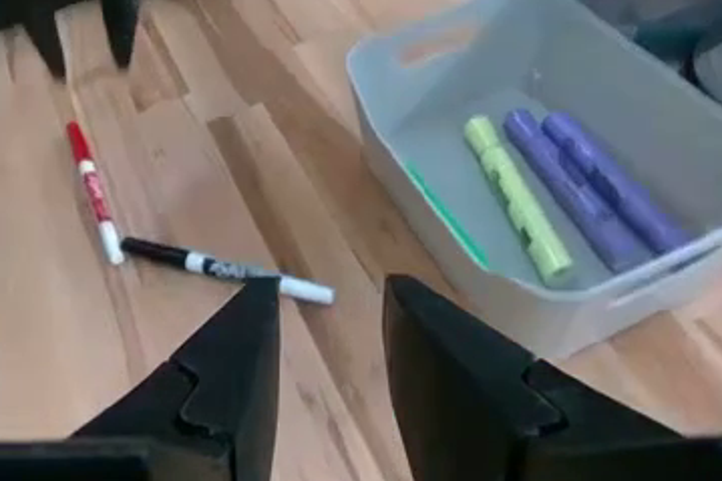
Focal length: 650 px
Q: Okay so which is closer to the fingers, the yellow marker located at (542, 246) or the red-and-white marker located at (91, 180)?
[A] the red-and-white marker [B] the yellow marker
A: [B] the yellow marker
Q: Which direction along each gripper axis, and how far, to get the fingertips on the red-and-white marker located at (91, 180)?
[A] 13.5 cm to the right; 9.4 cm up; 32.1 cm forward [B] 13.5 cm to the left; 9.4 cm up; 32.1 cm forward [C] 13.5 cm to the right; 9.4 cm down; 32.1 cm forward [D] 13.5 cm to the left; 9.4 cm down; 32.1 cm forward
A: [D] 13.5 cm to the left; 9.4 cm down; 32.1 cm forward
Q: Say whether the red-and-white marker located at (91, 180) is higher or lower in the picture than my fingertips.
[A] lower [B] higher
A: [B] higher
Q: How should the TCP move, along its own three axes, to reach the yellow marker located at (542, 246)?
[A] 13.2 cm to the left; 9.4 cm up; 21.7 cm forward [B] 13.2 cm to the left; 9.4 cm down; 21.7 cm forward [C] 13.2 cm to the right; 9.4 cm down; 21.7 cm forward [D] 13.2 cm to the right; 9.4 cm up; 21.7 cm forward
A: [C] 13.2 cm to the right; 9.4 cm down; 21.7 cm forward
